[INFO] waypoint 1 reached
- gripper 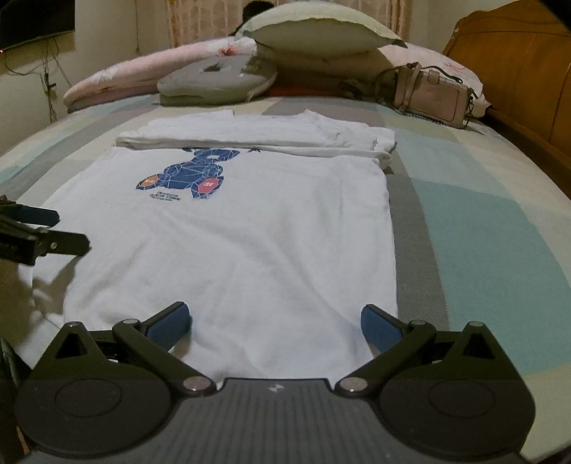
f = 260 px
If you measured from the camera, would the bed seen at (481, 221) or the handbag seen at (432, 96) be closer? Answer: bed
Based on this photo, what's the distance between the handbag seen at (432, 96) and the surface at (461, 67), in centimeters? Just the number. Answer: 35
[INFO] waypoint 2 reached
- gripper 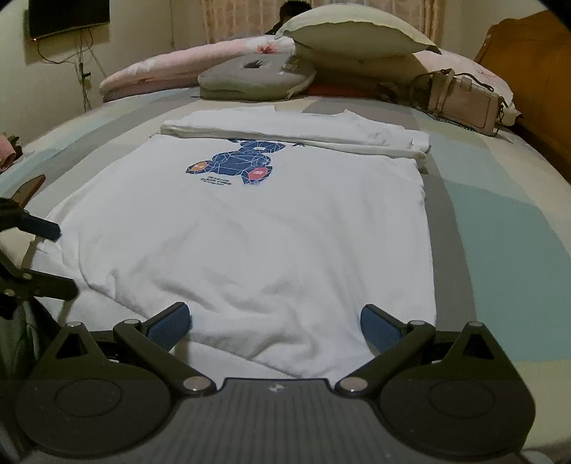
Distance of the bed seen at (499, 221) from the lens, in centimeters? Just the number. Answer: 21
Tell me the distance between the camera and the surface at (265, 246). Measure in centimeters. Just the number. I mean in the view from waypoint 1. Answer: 19
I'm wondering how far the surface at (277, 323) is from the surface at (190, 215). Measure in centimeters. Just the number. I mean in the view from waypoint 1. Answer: 13
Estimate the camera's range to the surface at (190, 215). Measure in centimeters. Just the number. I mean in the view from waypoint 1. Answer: 22
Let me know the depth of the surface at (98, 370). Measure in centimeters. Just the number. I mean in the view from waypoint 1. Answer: 5
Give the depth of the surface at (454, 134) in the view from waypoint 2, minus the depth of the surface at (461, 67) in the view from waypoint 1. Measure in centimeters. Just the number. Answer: -16
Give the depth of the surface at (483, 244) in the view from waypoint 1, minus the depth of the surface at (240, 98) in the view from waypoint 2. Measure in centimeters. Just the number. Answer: -42
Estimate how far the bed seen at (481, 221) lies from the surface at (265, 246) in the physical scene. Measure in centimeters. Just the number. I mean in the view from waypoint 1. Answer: 23
